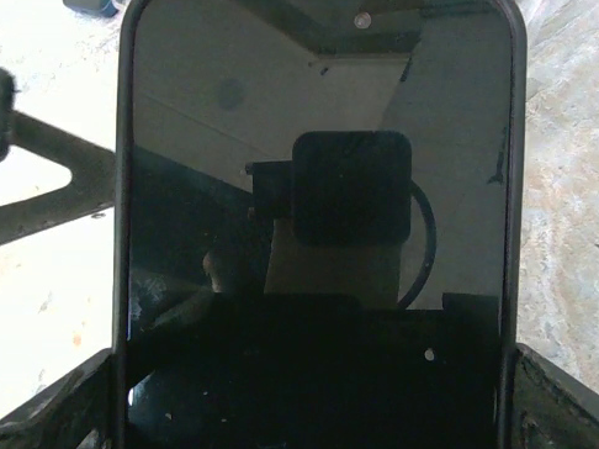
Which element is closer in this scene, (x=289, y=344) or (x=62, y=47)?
(x=289, y=344)

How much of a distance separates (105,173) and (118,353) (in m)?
0.07

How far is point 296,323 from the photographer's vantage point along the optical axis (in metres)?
0.09

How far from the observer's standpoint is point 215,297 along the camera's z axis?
8.8cm

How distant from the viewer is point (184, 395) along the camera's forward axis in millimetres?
90

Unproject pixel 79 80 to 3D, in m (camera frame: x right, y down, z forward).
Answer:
(-0.146, -0.096, 0.315)

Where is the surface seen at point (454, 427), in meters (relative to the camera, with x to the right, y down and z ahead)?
(0.028, 0.036, 0.088)

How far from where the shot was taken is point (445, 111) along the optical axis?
0.09 m

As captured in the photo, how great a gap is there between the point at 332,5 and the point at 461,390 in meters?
0.07

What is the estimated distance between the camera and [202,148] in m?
0.09

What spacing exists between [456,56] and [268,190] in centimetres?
4.2

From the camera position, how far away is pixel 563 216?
0.470 ft

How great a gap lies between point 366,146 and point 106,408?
6.7 cm

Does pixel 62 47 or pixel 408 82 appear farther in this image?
pixel 62 47

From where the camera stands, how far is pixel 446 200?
0.09 m

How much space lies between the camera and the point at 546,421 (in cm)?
7.7

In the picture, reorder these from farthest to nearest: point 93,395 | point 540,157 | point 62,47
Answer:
1. point 62,47
2. point 540,157
3. point 93,395

